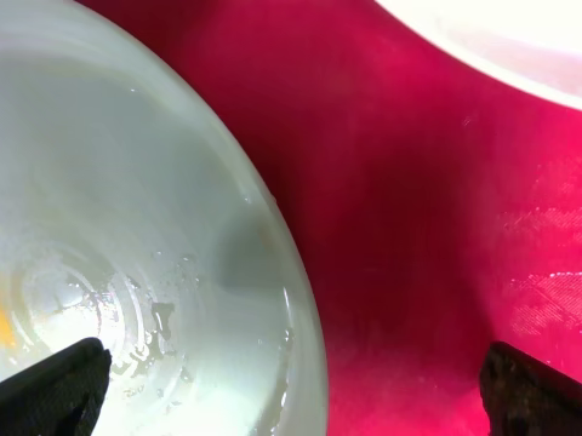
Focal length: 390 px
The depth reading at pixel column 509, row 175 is nine centimetres.
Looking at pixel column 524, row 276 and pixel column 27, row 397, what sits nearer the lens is pixel column 27, row 397.
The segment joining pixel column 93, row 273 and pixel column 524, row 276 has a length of twelve centimetres.
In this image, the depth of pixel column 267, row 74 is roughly ten centimetres.
